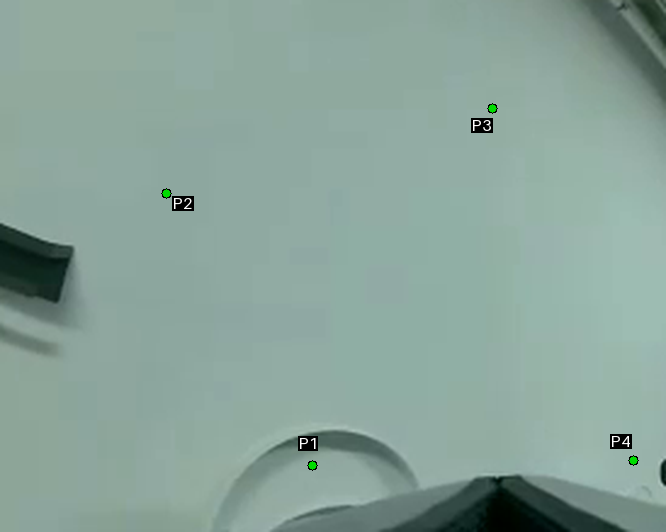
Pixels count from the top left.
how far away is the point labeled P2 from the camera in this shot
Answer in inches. 27.0 in
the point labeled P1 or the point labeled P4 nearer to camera The point labeled P1
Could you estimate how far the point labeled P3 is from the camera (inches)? 34.4 in
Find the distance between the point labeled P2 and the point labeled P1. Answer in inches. 20.2 in
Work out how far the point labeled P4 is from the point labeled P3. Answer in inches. 59.7 in
